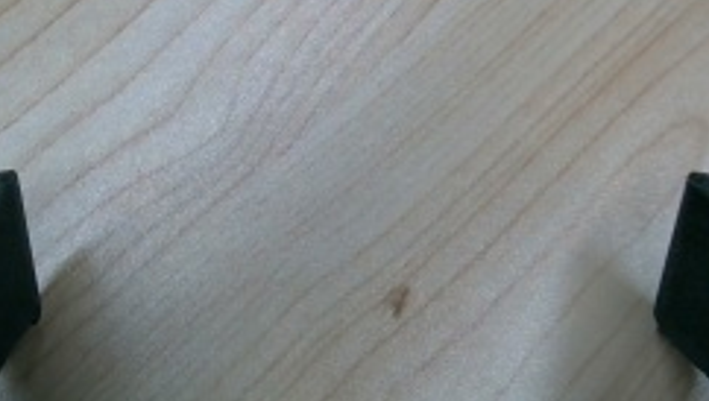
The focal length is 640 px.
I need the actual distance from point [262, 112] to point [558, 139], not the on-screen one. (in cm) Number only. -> 5.2
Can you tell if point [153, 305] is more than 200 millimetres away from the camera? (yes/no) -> No.
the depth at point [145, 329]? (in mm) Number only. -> 95
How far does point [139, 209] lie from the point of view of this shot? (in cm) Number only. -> 10.2
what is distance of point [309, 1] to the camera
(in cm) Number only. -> 12.1
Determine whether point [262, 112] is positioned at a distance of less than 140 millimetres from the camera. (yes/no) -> Yes.
